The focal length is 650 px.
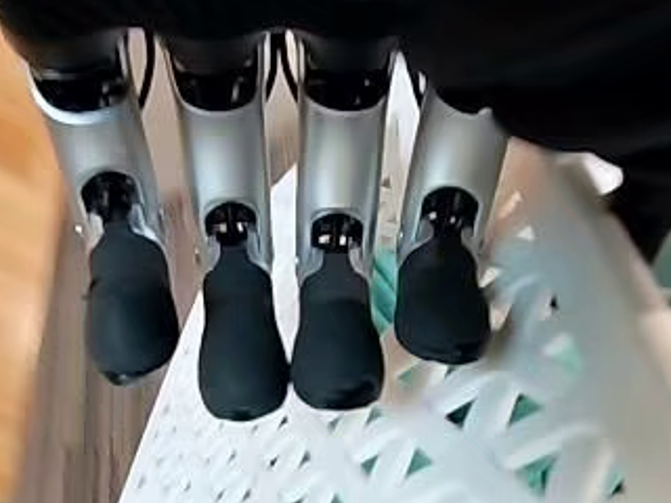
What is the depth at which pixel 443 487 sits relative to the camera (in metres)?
0.11

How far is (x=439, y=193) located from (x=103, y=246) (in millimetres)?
55

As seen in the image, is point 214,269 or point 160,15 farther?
point 214,269

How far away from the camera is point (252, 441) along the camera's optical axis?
182 mm

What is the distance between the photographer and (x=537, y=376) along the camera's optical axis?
106 mm

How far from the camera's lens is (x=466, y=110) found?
0.301 feet

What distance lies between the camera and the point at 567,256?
4.22 inches

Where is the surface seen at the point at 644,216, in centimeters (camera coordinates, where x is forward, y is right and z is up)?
(9.1, 4.1, 0.4)

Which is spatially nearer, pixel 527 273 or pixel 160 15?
pixel 160 15

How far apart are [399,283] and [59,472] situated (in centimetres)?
73.4

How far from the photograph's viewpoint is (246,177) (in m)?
0.12

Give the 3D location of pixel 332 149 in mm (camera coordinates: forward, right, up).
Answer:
(110, -1, 16)

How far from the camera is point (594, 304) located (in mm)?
100

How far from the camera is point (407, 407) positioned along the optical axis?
131mm

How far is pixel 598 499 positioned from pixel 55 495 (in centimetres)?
74.5

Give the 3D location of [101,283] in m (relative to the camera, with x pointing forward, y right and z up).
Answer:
(0.103, -0.037, -0.005)

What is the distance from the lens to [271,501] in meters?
0.16

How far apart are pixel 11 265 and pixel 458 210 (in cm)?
29.4

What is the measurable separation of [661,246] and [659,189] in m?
0.01
